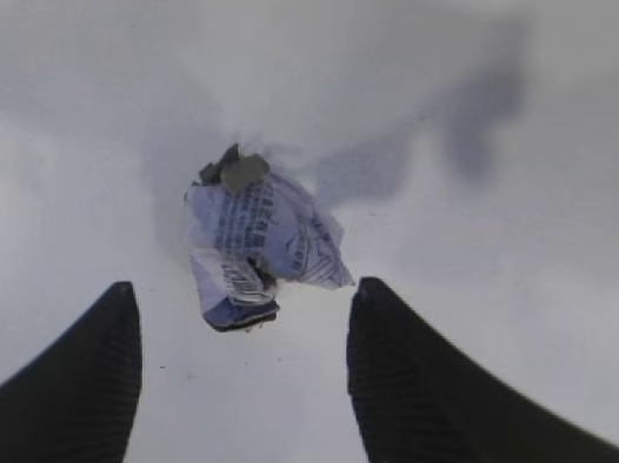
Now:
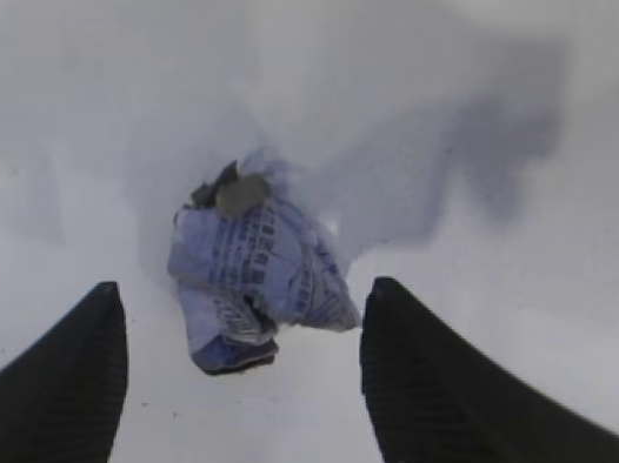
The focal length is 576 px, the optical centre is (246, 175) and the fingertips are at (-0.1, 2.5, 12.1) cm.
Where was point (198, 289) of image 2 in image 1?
[207, 256]
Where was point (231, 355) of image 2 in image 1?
[238, 314]
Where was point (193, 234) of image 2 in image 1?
[201, 207]
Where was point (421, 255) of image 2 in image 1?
[396, 209]
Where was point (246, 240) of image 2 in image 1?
[248, 211]
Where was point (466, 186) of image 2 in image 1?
[440, 151]
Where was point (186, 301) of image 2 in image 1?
[197, 266]
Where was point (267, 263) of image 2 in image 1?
[267, 230]
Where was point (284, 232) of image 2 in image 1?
[281, 204]
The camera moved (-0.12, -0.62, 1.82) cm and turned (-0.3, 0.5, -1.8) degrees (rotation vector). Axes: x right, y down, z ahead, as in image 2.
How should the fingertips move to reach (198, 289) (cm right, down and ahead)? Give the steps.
In image 1: (207, 256)
Lens distortion: small
Without the rotation = (207, 256) rotated by (0.3, -0.5, 1.8) degrees = (199, 252)
Shift in y = 252 - 289 = -37 px
Pixels from centre = 252 - 175 = 77 px
Depth = (focal length * move down - pixels from centre * move ahead) / shift = (576 * (-0.62) - 77 * 1.82) / (-37) = (-357.12 - 140.14) / (-37) = -497.26 / (-37) = 13.4 cm
Right of the camera = (x - centre x) * depth / focal length = (198 - 246) * 13.4 / 576 = -1.1 cm
Down from the camera = (y - centre y) * depth / focal length = (289 - 175) * 13.4 / 576 = 2.7 cm
Offset = (right, down, depth) - fingertips = (-1.1, 2.7, 13.4) - (-0.1, 2.5, 12.1) = (-1.0, 0.2, 1.3) cm
Would closing now pinch that exact spot? maybe
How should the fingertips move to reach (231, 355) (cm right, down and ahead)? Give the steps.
In image 1: (238, 314)
Lens distortion: small
Without the rotation = (238, 314) rotated by (0.3, -0.5, 1.8) degrees = (229, 310)
Shift in y = 310 - 355 = -45 px
Pixels from centre = 310 - 175 = 135 px
Depth = (focal length * move down - pixels from centre * move ahead) / shift = (576 * (-0.62) - 135 * 1.82) / (-45) = (-357.12 - 245.7) / (-45) = -602.82 / (-45) = 13.4 cm
Right of the camera = (x - centre x) * depth / focal length = (231 - 246) * 13.4 / 576 = -0.3 cm
Down from the camera = (y - centre y) * depth / focal length = (355 - 175) * 13.4 / 576 = 4.2 cm
Offset = (right, down, depth) - fingertips = (-0.3, 4.2, 13.4) - (-0.1, 2.5, 12.1) = (-0.2, 1.7, 1.3) cm
Would closing now pinch that exact spot? no
